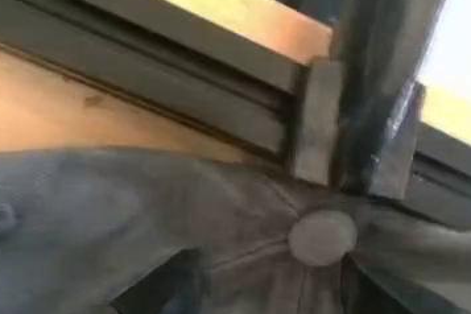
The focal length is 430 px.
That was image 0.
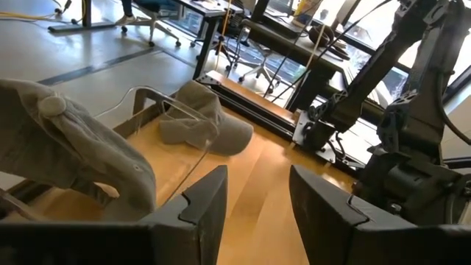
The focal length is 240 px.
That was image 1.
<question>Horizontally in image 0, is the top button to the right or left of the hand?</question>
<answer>right</answer>
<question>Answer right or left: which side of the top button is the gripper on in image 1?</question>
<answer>right</answer>
